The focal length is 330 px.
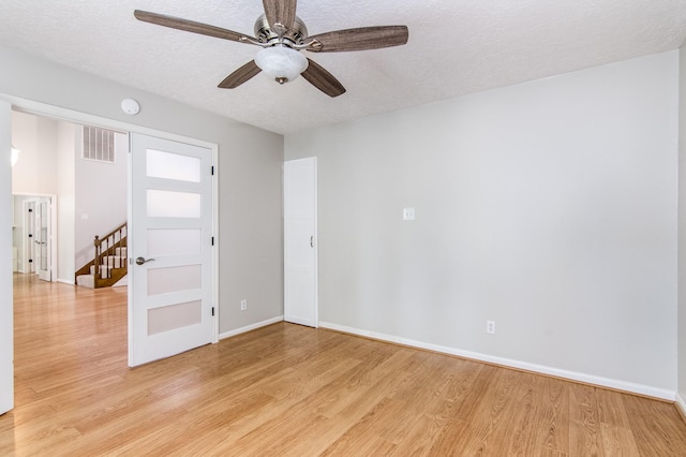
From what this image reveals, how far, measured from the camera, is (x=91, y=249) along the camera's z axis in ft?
24.8

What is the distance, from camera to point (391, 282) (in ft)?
12.0

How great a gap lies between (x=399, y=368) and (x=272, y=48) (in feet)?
8.91

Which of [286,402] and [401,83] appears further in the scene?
[401,83]

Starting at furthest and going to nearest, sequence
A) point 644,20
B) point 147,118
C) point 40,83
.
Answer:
point 147,118, point 40,83, point 644,20

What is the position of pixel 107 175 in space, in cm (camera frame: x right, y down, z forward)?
(-568, -128, 792)

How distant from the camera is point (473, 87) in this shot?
301 cm

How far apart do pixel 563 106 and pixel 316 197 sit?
8.96ft

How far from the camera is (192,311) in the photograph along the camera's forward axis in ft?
11.5

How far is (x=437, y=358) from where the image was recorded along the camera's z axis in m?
3.21

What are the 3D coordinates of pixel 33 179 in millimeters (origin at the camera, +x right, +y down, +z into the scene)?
(-6954, -1097, 7375)

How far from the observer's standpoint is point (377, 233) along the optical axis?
12.3ft

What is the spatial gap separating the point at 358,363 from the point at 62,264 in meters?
8.02

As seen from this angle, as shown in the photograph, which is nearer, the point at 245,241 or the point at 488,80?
the point at 488,80

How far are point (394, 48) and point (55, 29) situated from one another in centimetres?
225

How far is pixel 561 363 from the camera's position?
2.76 meters

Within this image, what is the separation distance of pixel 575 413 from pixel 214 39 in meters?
3.54

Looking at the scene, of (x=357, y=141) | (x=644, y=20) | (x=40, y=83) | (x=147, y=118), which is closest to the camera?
(x=644, y=20)

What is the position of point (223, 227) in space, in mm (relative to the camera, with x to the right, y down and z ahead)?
(-1382, -6, 3791)

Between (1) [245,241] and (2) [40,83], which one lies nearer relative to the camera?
(2) [40,83]

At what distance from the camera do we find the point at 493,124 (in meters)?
3.06

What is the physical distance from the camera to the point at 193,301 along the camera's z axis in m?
3.53

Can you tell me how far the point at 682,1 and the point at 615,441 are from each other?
257 cm
